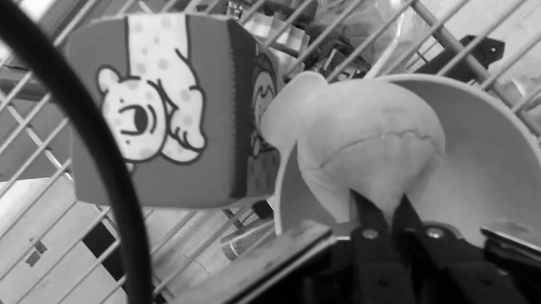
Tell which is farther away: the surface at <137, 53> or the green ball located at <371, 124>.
The surface at <137, 53> is the farther one.
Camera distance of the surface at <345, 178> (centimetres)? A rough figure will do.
Maybe 15 centimetres.
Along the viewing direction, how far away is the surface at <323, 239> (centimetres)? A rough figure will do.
Somewhere near 12 centimetres.
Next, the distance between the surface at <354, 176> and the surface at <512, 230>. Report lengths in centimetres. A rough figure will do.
~5 centimetres
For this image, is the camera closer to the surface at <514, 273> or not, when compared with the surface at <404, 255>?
yes
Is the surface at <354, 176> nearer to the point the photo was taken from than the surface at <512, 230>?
no
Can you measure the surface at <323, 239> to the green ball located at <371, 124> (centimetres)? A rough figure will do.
The distance is about 5 centimetres.
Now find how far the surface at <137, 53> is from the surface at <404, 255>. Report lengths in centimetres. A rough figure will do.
Roughly 13 centimetres in a straight line.
